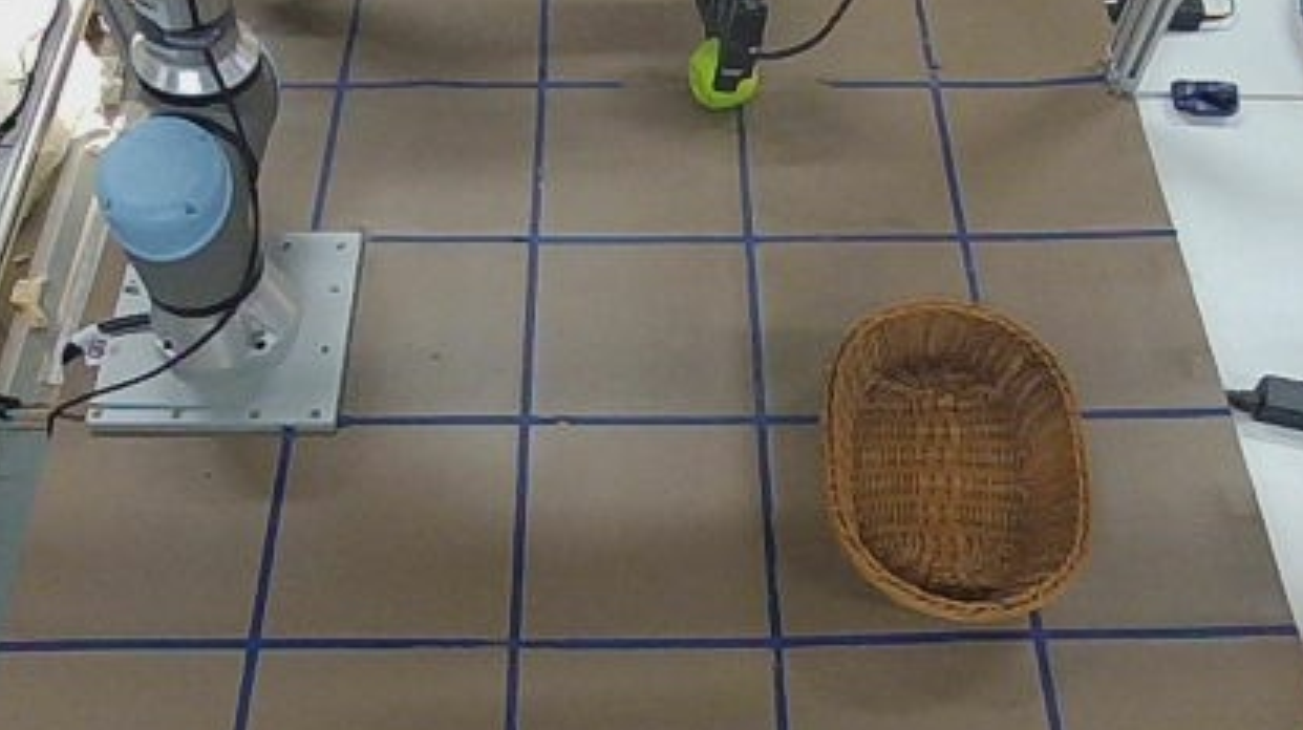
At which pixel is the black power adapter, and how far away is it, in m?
(1273, 401), 1.257 m
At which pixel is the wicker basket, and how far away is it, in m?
(958, 454), 1.140 m
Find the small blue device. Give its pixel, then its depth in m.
(1200, 99), 1.494 m
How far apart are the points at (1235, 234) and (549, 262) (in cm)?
82.7
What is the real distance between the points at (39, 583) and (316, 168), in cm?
56.2
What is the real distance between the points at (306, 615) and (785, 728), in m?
0.452
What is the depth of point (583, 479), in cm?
115.0
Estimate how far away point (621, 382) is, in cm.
120.6
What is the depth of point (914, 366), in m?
1.192
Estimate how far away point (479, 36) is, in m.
1.467
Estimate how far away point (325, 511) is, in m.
1.136
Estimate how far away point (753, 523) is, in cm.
112.2
